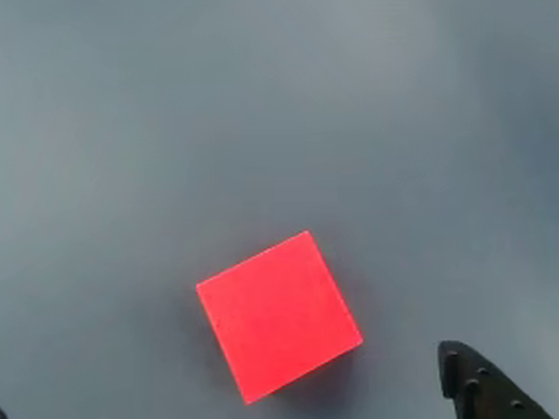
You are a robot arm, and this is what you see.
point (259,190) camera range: 213 mm.
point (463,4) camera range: 221 mm.
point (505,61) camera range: 211 mm.
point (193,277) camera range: 208 mm.
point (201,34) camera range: 237 mm.
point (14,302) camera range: 216 mm.
